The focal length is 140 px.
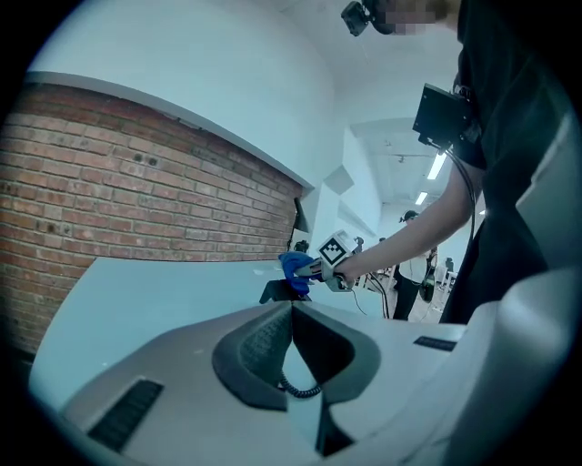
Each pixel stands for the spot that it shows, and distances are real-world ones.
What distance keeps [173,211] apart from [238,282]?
46.0cm

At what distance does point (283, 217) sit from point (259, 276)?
1.798ft

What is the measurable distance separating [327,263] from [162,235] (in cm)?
71.9

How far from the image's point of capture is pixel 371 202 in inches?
114.82

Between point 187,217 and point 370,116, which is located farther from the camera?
point 370,116

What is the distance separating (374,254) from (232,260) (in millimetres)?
776

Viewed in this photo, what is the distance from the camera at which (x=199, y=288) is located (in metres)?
0.426

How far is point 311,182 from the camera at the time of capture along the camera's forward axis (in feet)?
3.516

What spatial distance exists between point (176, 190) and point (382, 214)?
5.144 m

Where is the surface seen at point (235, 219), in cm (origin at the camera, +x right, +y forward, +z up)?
(-33.5, 79.6, 7.3)

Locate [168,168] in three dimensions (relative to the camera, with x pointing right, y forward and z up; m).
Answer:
(-0.564, 0.480, 0.293)

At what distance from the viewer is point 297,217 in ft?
3.211

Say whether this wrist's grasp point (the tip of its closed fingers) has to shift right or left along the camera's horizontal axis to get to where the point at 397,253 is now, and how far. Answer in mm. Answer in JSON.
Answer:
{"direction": "right", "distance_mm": 255}

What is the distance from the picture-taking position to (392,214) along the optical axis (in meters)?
3.961

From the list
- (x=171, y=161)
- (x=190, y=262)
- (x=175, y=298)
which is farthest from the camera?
(x=190, y=262)

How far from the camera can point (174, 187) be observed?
1.700 feet

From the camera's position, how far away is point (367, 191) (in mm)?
2568

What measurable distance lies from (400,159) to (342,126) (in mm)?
2433

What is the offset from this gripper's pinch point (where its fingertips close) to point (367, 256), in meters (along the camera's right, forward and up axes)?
(0.195, 0.220, -0.011)

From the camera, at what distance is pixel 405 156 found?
7.144 ft

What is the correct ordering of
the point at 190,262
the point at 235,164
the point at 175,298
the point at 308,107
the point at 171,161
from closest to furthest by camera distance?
the point at 175,298, the point at 171,161, the point at 190,262, the point at 235,164, the point at 308,107

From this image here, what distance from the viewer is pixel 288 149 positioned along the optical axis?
834mm

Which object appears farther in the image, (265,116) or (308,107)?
(308,107)

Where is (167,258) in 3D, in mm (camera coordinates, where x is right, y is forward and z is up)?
(-599, 535, -133)

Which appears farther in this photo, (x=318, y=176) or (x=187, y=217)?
(x=318, y=176)

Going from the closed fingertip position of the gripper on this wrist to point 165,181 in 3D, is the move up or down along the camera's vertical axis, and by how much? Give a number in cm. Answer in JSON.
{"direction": "up", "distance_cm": 28.5}

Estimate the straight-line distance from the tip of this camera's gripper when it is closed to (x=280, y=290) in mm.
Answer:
330
